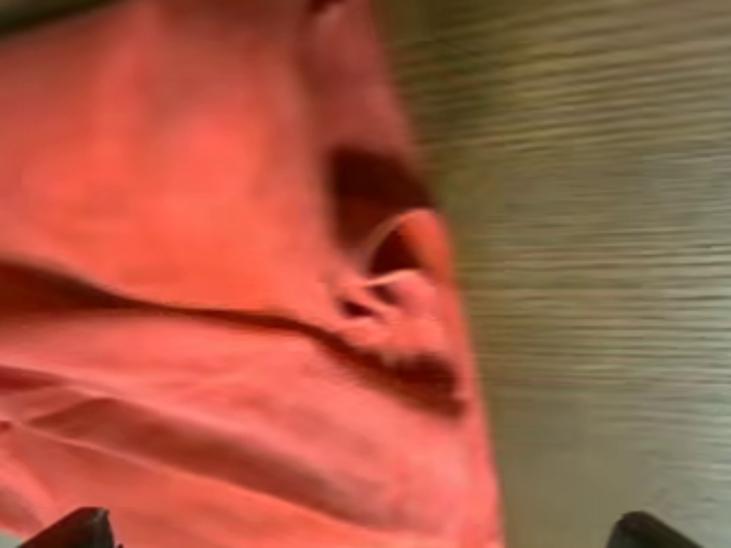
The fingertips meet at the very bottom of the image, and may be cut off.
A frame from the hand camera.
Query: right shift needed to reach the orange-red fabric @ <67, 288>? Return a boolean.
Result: false
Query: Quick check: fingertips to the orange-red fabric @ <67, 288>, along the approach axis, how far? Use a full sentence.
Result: The along-axis distance from the fingertips to the orange-red fabric @ <67, 288> works out to 10.5 cm.
